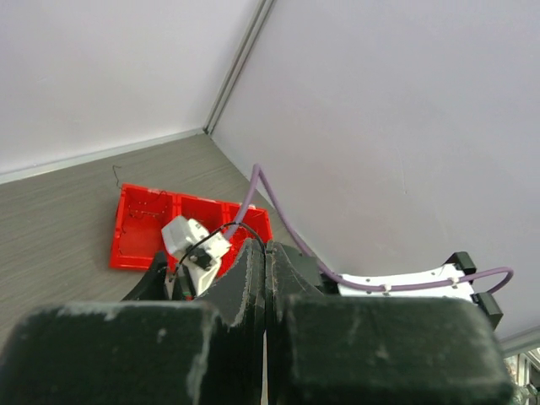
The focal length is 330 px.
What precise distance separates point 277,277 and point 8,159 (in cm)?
82.5

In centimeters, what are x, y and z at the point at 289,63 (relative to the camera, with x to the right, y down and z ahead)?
(5.1, -37.9, 89.0)

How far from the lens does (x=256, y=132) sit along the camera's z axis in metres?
1.038

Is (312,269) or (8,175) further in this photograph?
(8,175)

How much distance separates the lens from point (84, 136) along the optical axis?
79.2 cm

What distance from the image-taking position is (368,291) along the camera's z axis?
42.3 cm

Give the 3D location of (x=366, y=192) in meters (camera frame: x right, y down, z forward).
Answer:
(0.255, -0.030, 0.882)

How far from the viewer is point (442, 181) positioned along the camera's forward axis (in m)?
0.758

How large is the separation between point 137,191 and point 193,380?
764 millimetres

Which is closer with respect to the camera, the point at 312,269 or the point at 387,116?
the point at 312,269

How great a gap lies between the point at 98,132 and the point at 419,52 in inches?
30.28

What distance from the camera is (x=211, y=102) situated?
105.7 centimetres

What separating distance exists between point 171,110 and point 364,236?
659mm

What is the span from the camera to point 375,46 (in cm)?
74.8

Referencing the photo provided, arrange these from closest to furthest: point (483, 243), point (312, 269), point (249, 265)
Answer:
point (249, 265) → point (312, 269) → point (483, 243)

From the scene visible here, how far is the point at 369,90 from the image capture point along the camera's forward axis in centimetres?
79.1

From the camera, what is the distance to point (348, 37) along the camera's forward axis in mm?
778

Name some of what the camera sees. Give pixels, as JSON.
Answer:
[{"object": "black wire", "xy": [210, 235]}]
